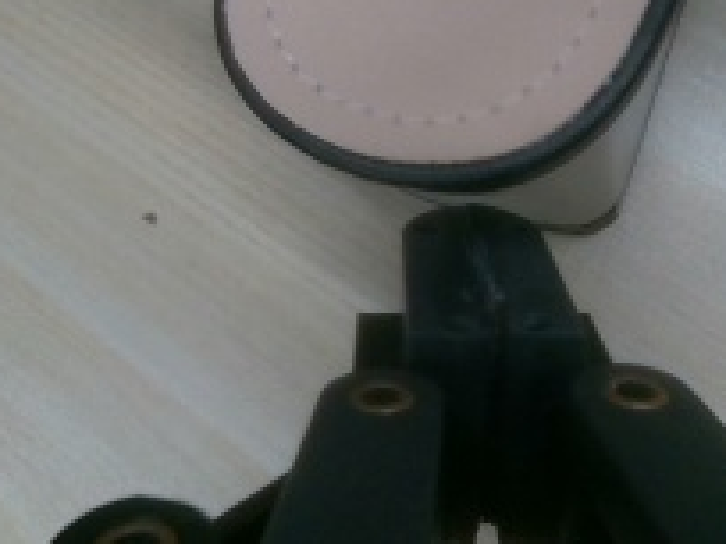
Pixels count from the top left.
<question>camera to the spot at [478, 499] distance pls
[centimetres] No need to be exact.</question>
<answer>About 8 centimetres from the camera.</answer>
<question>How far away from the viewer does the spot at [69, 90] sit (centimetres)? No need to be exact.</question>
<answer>Its depth is about 15 centimetres.</answer>
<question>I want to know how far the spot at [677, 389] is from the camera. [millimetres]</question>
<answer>Roughly 71 millimetres.</answer>
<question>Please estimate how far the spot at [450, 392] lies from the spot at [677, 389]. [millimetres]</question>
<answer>Just about 21 millimetres.</answer>
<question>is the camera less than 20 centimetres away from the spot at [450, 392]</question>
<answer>yes</answer>
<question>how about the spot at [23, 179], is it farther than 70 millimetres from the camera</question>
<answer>yes</answer>
